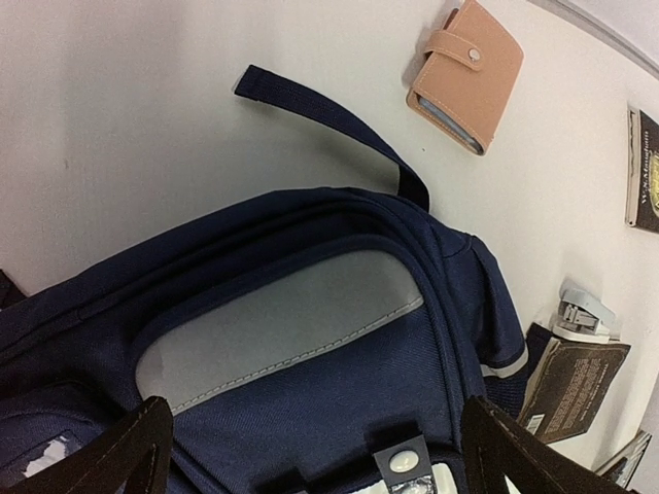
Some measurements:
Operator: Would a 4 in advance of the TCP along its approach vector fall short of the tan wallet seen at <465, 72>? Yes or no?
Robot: yes
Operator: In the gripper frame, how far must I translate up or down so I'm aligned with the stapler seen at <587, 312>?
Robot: In the gripper's own frame, the vertical correction needed to align with the stapler seen at <587, 312> is 106 mm down.
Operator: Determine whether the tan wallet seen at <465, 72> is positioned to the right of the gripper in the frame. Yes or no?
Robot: yes
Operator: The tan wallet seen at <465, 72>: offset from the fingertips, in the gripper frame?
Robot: Move 104 mm to the right, 103 mm up and 188 mm forward.
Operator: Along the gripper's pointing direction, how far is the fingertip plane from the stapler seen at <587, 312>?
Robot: The stapler seen at <587, 312> is 169 mm ahead.
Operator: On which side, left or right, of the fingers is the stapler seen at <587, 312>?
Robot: I'm going with right.
